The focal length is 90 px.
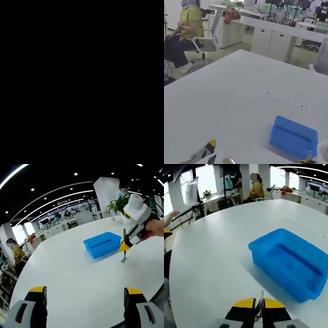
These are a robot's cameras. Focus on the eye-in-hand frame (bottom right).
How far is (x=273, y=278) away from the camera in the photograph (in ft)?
0.557

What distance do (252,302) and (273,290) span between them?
0.088 metres

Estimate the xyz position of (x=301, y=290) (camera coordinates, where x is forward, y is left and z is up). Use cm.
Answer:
(10.5, -8.6, -6.9)

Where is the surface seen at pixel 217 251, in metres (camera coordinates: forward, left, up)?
(0.269, 0.090, -0.017)

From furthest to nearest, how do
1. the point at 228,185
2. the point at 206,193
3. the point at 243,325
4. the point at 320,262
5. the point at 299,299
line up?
the point at 206,193
the point at 228,185
the point at 320,262
the point at 299,299
the point at 243,325

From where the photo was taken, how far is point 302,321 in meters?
0.090

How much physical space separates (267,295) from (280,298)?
0.027 m

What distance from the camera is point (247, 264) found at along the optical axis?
217 mm

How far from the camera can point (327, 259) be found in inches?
5.33

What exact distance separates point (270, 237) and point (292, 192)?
3171 mm

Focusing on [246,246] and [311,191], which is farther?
[311,191]

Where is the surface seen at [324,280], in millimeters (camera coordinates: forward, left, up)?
(99, -132, -57)

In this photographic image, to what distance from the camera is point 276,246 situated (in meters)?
0.249

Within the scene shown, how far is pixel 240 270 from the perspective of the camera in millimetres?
205

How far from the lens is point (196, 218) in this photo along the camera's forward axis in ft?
5.800

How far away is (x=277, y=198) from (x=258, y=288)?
10.165 feet

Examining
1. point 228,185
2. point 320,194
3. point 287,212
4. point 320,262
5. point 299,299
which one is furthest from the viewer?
point 320,194

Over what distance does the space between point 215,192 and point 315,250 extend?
4.579 meters

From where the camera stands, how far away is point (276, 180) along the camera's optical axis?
13.489 ft

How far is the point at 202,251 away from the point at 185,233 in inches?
10.83

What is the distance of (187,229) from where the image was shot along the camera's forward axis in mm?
487

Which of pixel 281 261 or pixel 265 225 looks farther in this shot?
pixel 265 225

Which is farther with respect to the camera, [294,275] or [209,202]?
[209,202]
